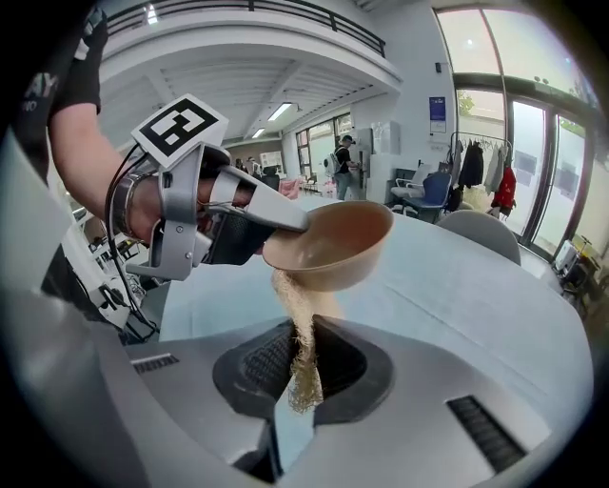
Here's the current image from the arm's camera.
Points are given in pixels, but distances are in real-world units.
spatial distance the point at [318, 175] to the point at [292, 236]: 4.8 m.
nearer the camera, the bowl near [333, 247] or the point at [237, 155]: The bowl near [333, 247].
the point at [266, 325] ↔ the point at [303, 163] distance: 5.4 m.
